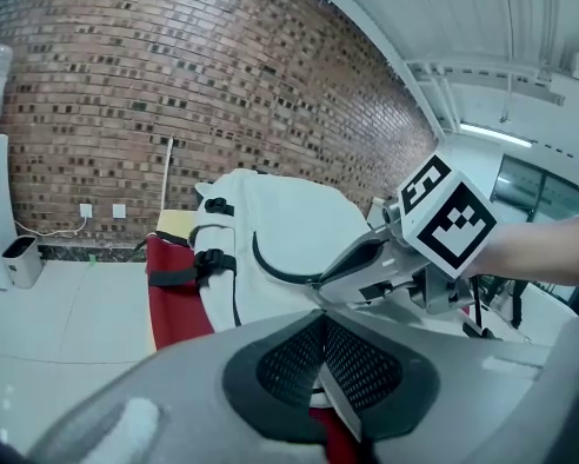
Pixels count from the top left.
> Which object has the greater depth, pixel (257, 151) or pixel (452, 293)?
Pixel (257, 151)
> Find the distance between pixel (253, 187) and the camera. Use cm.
35.7 centimeters
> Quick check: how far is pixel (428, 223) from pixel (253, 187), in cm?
32.0 centimeters
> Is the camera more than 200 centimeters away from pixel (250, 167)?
No
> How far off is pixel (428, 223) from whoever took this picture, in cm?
9.8 centimeters
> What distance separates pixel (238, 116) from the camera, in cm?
107.2 centimeters
